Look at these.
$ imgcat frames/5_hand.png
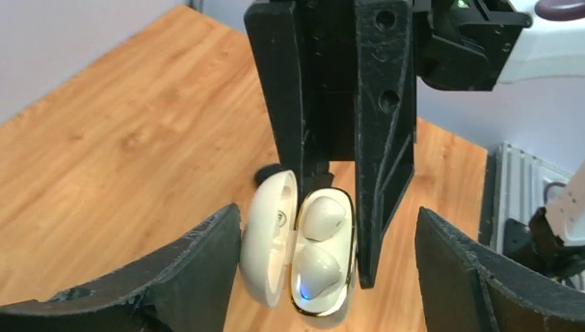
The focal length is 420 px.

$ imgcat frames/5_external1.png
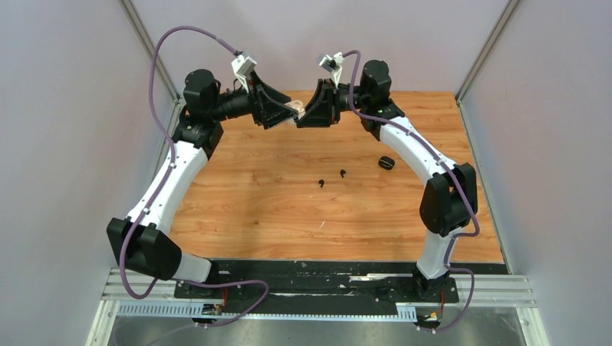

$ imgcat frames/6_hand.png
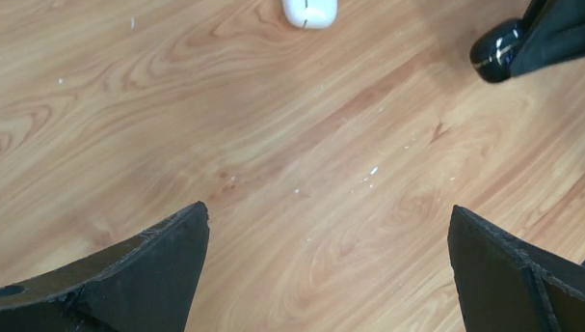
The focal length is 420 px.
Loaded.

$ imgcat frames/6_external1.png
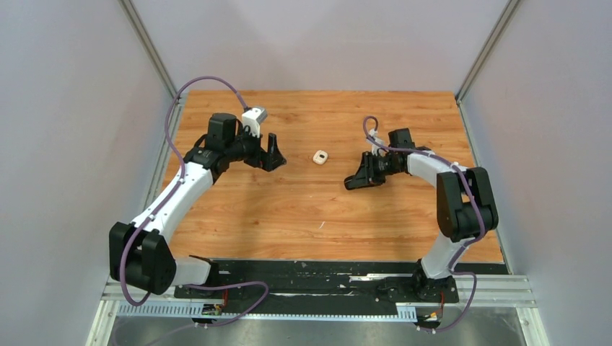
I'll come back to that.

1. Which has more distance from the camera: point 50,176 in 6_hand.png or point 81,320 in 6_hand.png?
Looks like point 50,176 in 6_hand.png.
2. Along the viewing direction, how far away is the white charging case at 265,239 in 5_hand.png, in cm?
I'd say 14.5 centimetres.
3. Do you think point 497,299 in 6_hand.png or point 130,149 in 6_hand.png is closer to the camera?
Point 497,299 in 6_hand.png, it seems.
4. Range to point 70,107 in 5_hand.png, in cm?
The depth is 65.3 centimetres.
